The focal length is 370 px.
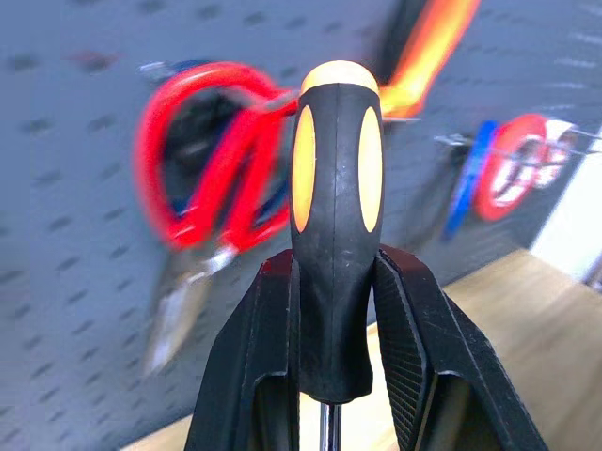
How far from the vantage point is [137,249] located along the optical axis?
191mm

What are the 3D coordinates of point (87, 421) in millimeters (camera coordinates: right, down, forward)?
(-139, 127, 241)

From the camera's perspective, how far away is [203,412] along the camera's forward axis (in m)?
0.059

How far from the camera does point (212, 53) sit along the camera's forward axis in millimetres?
156

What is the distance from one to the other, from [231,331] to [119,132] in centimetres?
12.0

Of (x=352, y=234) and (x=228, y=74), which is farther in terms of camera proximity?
(x=228, y=74)

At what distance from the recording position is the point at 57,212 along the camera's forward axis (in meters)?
0.161

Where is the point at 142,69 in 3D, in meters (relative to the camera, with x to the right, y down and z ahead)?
(-0.062, -0.063, 0.146)

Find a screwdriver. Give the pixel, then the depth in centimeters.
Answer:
(336, 216), 9.0 centimeters

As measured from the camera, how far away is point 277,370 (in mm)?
61

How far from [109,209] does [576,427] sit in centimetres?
48.3

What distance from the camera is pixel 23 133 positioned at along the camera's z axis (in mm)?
138

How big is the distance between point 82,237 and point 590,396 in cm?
52.5

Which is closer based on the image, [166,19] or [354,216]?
[354,216]

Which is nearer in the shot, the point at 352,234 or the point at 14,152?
the point at 352,234

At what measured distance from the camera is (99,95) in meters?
0.144

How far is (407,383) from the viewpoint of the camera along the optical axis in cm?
6.8

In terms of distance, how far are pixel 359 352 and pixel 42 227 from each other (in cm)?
14.7
